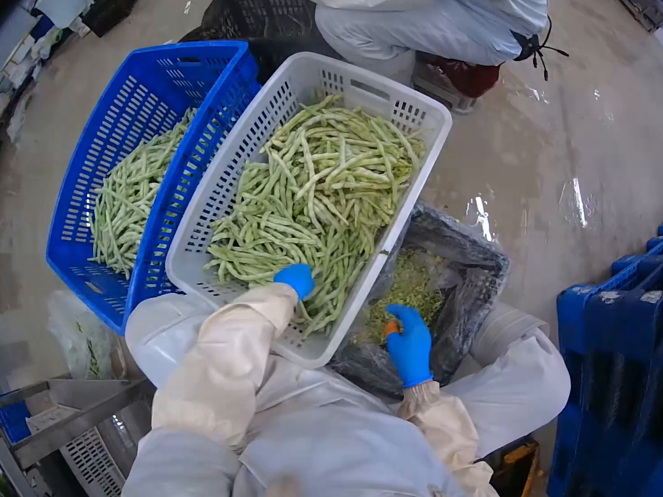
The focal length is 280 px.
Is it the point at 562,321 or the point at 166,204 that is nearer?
the point at 166,204

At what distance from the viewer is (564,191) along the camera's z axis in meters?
0.64

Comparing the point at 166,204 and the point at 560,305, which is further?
the point at 560,305

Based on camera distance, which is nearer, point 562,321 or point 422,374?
point 422,374

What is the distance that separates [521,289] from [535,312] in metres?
0.09

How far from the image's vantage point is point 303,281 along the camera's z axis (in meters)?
0.56

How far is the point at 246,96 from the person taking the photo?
0.54 metres

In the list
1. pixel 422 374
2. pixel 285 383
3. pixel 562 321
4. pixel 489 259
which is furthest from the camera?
pixel 562 321

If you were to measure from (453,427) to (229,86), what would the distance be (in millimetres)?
725

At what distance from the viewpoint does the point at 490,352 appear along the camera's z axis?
44.0 cm

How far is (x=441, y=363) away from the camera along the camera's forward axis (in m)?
0.55

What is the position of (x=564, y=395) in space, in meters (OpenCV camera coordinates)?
(0.355, 0.217, 0.259)

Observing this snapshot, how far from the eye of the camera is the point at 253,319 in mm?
371

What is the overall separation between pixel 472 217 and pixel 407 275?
257 millimetres

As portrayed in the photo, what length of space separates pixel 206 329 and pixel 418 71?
2.812ft

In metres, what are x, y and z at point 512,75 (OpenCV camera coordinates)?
(0.637, -0.645, 0.688)

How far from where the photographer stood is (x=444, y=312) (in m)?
0.65

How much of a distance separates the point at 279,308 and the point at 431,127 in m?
0.48

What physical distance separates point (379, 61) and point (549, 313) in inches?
33.64

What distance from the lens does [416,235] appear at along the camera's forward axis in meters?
0.65

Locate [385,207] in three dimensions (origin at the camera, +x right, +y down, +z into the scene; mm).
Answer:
(117, -90, 586)

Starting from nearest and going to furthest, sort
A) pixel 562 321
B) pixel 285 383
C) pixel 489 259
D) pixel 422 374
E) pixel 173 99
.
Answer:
pixel 422 374 → pixel 285 383 → pixel 489 259 → pixel 562 321 → pixel 173 99

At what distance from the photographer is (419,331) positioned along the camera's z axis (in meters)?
0.39
